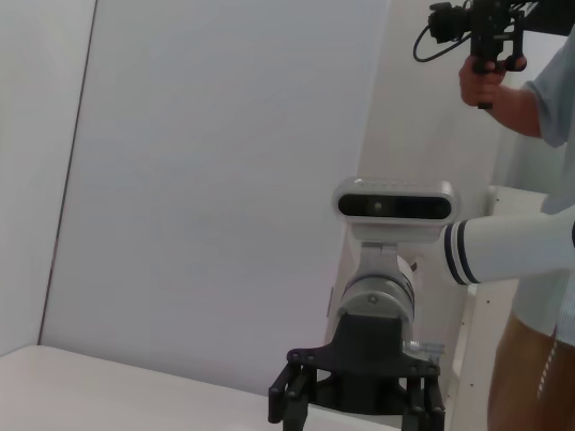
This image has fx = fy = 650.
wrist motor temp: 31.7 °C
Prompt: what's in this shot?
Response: A white robot arm with a black gripper and a camera bar mounted on it sits by a white surface and wall panels, with a partly visible person at the right holding a black handheld device.

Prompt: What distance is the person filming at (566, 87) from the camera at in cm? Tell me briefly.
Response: Around 102.5 centimetres.

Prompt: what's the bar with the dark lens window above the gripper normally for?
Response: Capturing images or depth

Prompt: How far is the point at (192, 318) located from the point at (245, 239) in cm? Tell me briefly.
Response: approx 13.5 centimetres

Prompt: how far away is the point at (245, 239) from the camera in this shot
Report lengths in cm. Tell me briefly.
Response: Somewhere near 91.0 centimetres.

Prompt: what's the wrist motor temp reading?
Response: 31.7 °C

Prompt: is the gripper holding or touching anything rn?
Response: Nothing that I can see

